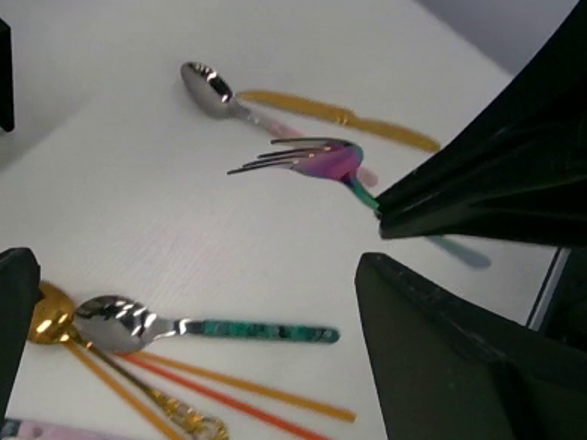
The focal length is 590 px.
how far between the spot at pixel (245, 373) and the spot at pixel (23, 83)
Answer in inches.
I'd say 12.0in.
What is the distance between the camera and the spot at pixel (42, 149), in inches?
18.0in, roughly.
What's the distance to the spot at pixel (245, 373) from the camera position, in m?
It's about 0.453m away.
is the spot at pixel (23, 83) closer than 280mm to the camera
no
